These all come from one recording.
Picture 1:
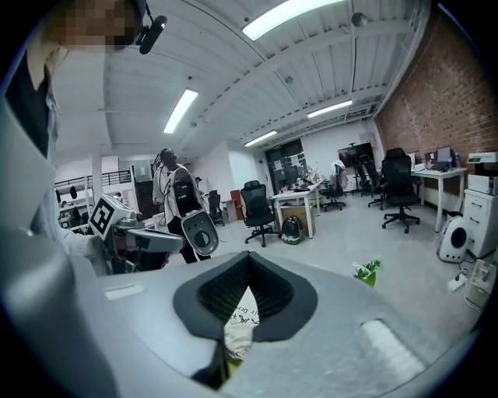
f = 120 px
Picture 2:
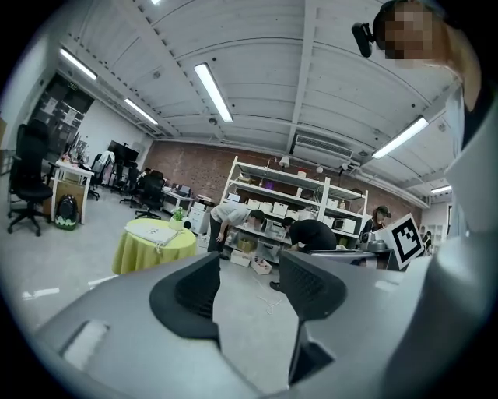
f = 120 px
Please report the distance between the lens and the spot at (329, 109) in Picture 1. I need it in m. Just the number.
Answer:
2.20
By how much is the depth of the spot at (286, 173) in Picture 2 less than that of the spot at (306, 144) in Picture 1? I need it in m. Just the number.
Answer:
1.99
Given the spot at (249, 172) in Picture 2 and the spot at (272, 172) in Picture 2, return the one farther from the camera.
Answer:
spot at (249, 172) in Picture 2
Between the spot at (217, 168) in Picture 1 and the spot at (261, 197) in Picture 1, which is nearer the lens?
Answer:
spot at (261, 197) in Picture 1
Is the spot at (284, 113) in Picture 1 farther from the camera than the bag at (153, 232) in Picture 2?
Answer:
Yep.
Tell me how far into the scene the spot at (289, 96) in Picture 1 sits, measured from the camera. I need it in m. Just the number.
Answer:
2.17
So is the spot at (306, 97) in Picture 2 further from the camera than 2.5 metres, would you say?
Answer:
Nope.
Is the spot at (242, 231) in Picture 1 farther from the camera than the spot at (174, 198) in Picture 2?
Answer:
Nope.
